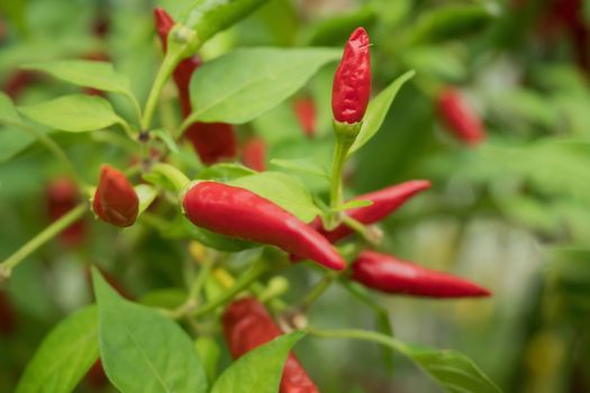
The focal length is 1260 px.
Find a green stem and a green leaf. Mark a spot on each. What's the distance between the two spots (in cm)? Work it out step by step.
Green stem: at (159, 87), depth ≈ 34.9 cm
Green leaf: at (252, 82), depth ≈ 36.1 cm
Gap across the image ≈ 2.6 cm
Depth gap = 36.1 − 34.9 = 1.2 cm
Distance = √(gap across the image² + depth gap²) = √(2.6² + 1.2²) = 2.9 cm
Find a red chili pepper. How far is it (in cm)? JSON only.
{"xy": [256, 221], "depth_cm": 30.9}
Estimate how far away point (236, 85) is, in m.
0.36
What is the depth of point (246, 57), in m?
0.37
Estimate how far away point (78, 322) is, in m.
0.36
